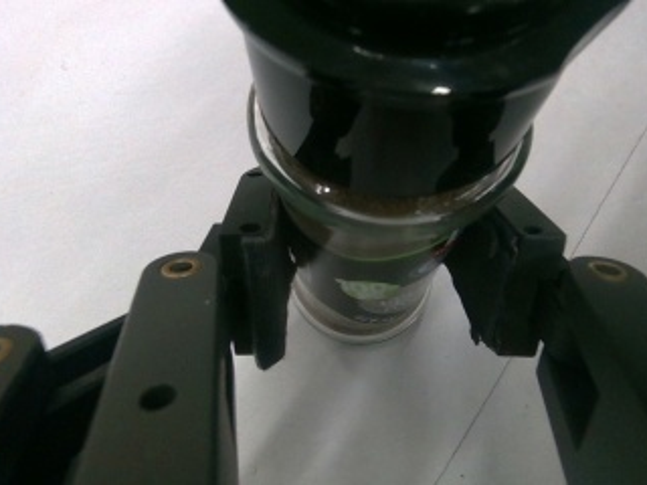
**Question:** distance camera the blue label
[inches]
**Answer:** I can't find the blue label in this picture.

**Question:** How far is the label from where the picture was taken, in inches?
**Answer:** 3.1 in

